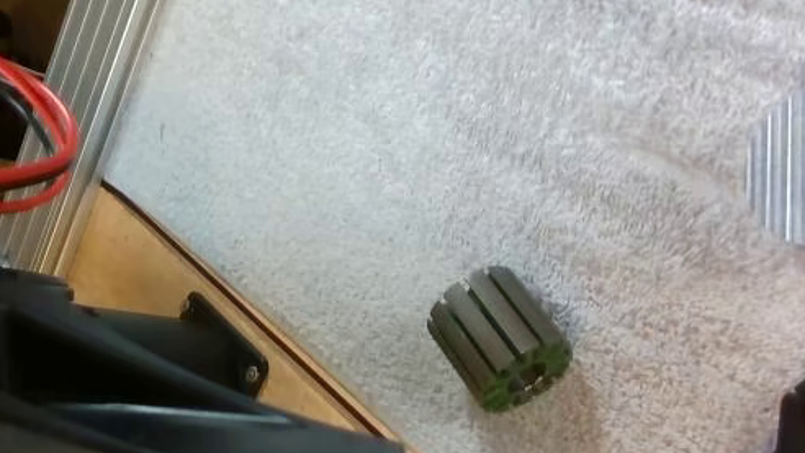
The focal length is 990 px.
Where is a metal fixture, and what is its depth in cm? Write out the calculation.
Pixel: (503, 344)
Edge pixels: (459, 283), (538, 393)
Span in pixels = √((538 − 459)² + (393 − 283)²) = 135 px
Real span ≈ 5.3 cm
Depth = focal length × real span ÷ span in pixels = 990 × 5.3 ÷ 135 = 38.9 cm
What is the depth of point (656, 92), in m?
0.363
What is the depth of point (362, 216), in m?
0.467
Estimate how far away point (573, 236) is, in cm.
38.3
